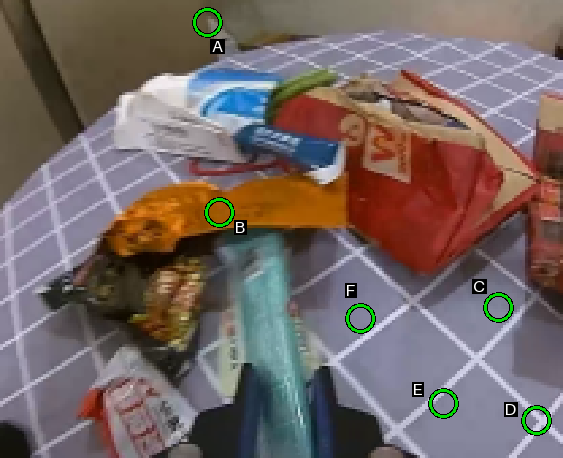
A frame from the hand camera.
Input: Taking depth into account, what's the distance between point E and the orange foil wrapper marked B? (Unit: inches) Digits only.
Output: 4.5
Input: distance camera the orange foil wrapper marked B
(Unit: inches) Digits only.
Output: 6.7
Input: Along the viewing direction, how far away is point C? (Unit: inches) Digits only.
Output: 5.4
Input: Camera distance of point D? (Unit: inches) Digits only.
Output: 4.0
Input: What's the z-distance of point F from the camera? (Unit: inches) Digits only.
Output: 5.7
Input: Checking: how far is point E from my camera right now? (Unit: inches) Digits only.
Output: 4.5
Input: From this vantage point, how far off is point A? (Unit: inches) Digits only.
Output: 39.0
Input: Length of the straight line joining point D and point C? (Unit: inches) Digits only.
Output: 1.8
